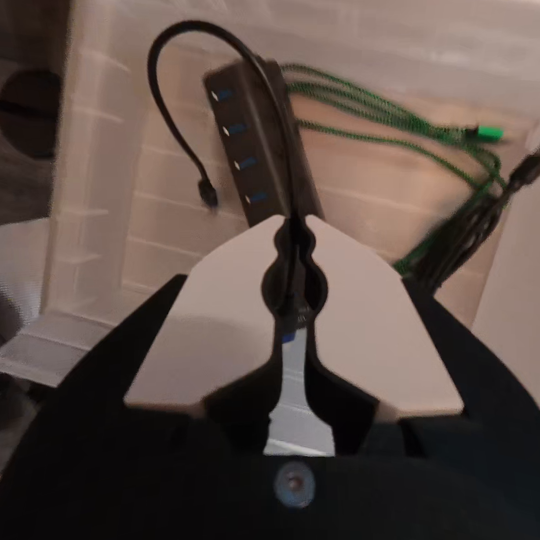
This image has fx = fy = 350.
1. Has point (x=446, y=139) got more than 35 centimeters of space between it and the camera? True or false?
false
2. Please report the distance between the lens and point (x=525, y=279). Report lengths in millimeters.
203
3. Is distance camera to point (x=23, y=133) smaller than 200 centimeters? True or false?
true
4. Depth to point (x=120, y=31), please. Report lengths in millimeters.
208
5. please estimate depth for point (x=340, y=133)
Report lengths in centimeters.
22.6
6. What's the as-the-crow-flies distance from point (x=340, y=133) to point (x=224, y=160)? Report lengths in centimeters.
8.3
